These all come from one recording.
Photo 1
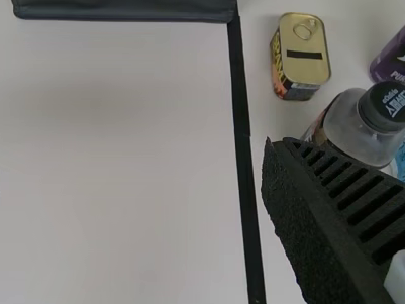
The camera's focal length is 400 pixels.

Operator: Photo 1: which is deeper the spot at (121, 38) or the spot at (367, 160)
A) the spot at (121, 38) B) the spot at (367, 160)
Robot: A) the spot at (121, 38)
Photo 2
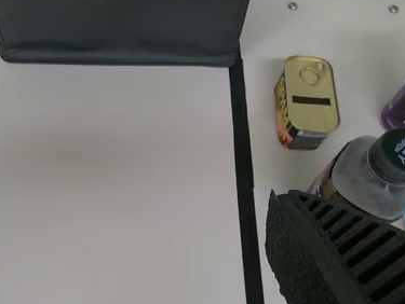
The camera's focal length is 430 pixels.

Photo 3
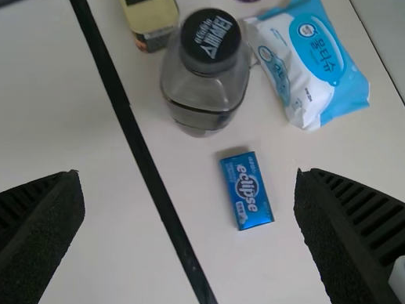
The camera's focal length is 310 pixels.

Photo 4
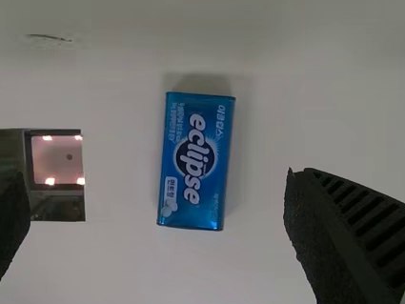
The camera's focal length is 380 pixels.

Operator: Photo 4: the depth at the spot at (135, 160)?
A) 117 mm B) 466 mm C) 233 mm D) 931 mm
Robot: C) 233 mm
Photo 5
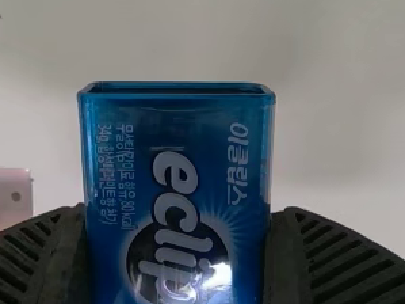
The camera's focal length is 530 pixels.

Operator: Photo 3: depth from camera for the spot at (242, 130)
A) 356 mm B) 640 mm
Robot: A) 356 mm
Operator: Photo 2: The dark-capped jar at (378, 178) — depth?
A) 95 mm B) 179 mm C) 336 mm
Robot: C) 336 mm
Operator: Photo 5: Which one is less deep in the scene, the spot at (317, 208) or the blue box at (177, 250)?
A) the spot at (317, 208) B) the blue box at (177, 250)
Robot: B) the blue box at (177, 250)
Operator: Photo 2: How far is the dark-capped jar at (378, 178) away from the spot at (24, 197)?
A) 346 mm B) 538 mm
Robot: A) 346 mm
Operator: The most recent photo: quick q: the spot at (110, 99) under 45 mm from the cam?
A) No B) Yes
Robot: A) No
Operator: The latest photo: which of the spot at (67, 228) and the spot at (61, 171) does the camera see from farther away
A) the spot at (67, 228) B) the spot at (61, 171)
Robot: B) the spot at (61, 171)
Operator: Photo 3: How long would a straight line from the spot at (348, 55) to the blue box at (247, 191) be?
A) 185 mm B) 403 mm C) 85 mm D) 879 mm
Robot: A) 185 mm
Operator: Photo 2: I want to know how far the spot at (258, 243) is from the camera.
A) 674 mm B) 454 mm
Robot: B) 454 mm
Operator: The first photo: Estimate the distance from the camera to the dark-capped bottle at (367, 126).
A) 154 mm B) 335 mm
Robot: B) 335 mm
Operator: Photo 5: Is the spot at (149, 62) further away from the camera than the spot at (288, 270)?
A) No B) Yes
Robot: B) Yes
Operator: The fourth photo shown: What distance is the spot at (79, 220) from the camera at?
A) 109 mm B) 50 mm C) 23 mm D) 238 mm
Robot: D) 238 mm
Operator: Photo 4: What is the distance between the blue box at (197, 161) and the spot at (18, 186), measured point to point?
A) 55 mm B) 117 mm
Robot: B) 117 mm
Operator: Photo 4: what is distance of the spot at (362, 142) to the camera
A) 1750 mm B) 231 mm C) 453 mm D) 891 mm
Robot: B) 231 mm
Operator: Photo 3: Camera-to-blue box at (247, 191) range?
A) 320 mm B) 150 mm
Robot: A) 320 mm
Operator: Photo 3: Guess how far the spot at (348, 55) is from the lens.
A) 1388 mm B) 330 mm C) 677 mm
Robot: B) 330 mm
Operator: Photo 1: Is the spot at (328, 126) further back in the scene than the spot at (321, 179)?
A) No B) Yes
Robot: B) Yes
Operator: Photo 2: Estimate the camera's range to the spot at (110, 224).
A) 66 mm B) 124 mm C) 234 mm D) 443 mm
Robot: D) 443 mm
